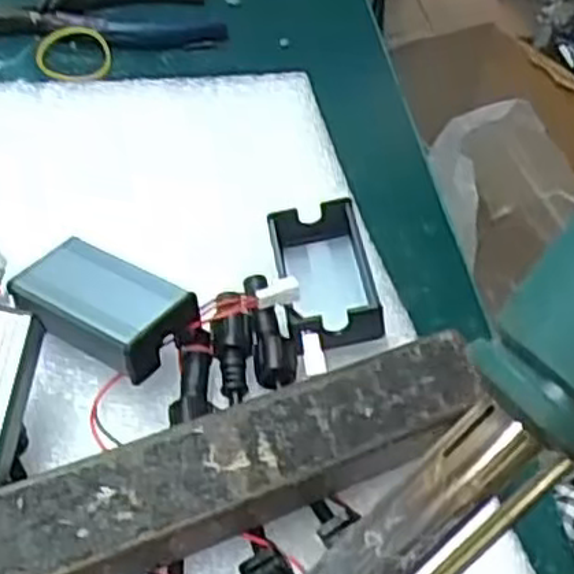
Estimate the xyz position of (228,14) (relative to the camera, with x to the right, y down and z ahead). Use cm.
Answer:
(-2.8, -13.1, 44.8)

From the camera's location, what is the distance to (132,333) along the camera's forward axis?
0.827 feet

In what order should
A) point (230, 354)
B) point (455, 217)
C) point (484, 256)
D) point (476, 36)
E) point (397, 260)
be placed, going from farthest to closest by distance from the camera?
point (476, 36), point (484, 256), point (455, 217), point (397, 260), point (230, 354)

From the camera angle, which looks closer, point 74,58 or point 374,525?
point 374,525

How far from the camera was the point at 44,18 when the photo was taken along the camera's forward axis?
1.347 feet

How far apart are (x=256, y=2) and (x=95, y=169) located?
0.456 ft

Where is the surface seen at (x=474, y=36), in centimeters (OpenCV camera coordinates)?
(22.3, -29.7, 111.5)

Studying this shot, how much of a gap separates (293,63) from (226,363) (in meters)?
0.217

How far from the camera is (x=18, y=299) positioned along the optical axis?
26.8 centimetres

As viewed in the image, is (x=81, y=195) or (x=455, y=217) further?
(x=455, y=217)

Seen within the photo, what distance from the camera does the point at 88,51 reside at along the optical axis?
1.356ft

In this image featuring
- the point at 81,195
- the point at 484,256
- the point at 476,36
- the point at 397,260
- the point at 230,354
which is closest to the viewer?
the point at 230,354

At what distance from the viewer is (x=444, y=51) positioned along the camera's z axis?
1103 millimetres

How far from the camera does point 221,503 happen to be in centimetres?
22.3

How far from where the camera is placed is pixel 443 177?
725 mm

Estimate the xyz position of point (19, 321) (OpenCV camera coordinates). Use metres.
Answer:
(-0.069, 0.009, 0.236)

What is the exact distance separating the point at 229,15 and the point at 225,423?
0.858 feet

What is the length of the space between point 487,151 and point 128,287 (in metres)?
0.659

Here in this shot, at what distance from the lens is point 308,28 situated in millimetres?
449

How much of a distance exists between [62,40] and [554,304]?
12.63 inches

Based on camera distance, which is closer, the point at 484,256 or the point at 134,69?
the point at 134,69

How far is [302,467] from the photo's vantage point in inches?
9.24

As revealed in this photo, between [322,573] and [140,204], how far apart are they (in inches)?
10.38
